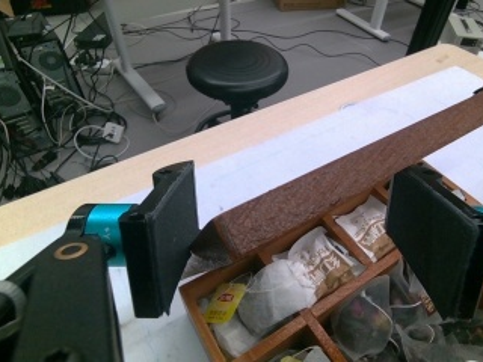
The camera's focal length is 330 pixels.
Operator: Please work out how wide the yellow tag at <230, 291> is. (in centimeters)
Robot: Around 1.9 centimeters, I'd say.
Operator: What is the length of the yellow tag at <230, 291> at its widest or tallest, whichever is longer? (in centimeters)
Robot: Roughly 2.8 centimeters.
